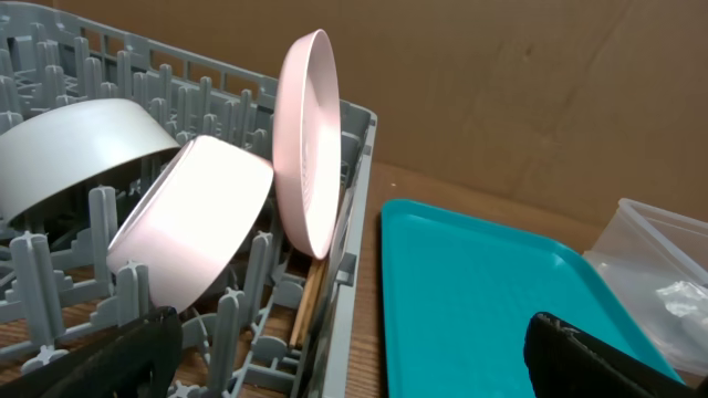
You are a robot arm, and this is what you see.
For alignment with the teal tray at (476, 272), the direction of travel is right.
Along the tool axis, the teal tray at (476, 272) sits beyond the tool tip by 0.269 m.
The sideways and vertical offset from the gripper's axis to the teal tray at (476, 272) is 0.141 m to the right and 0.188 m down.
